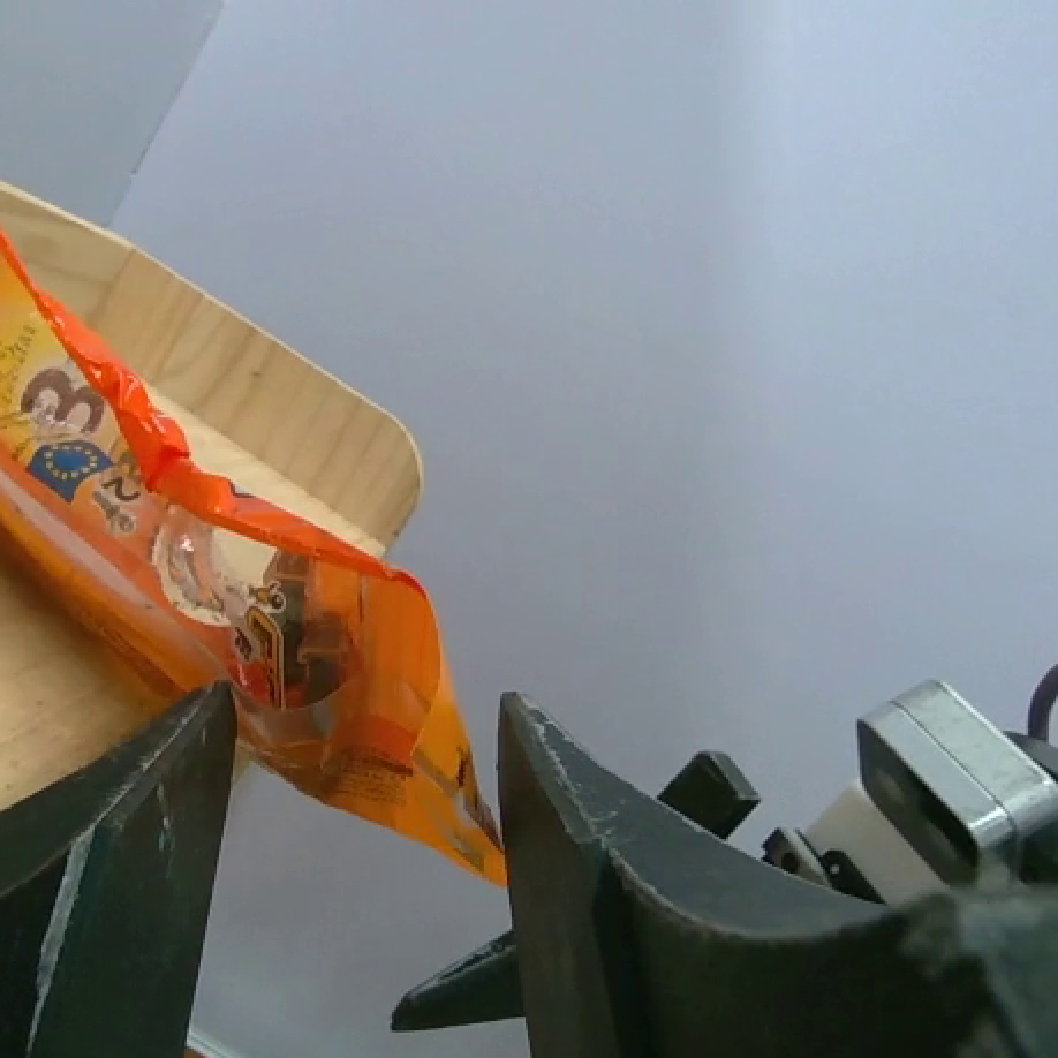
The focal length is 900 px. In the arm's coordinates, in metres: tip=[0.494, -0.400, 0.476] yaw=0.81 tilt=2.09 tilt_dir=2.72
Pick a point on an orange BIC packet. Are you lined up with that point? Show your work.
Orange BIC packet: pixel (97, 459)
Going straight down, the gripper lands at: (278, 842)
Gap right in the picture ≈ -0.062 m
Gap up in the picture ≈ 0.026 m
Picture right, in the arm's axes = (cos(yaw), sin(yaw)) = (cos(0.81), sin(0.81)) = (0.689, 0.724)
Picture up, in the arm's axes = (-sin(yaw), cos(yaw)) = (-0.724, 0.689)
Move = gap right × picture right + gap up × picture up = -0.062 × (0.689, 0.724) + 0.026 × (-0.724, 0.689) = (-0.062, -0.027) m
Target = tip + move = (0.494, -0.400) + (-0.062, -0.027) = (0.432, -0.427) m
Distance to move = √((-0.062)² + (-0.027)²) = 0.068 m
Lined up (within 0.02 m)? 0.068 ≥ 0.02, so no
